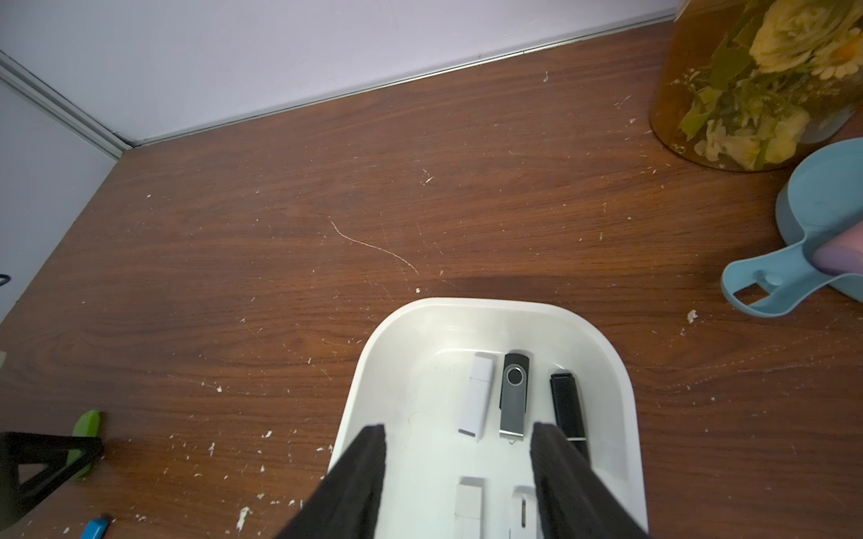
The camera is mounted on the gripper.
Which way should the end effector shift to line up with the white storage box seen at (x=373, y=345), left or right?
I'd say left.
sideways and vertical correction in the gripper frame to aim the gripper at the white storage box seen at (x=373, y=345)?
The gripper should go 5.2cm left and 5.0cm down.
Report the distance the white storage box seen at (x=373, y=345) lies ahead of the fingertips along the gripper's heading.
The white storage box seen at (x=373, y=345): 10.5cm.
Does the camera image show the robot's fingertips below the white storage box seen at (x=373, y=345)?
Yes.
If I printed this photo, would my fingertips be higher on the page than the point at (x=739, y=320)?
No.
